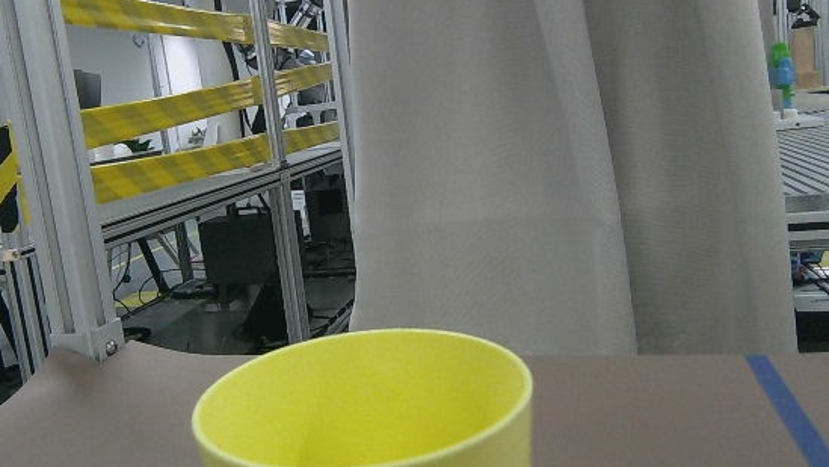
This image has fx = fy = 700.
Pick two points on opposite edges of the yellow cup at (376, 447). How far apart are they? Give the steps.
True span ≈ 6.9 cm
Edges: (201, 447), (529, 447)
Span in pixels = 529 − 201 = 328 px
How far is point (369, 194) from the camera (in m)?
0.971
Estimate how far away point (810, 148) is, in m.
1.195
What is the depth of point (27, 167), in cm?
42.4
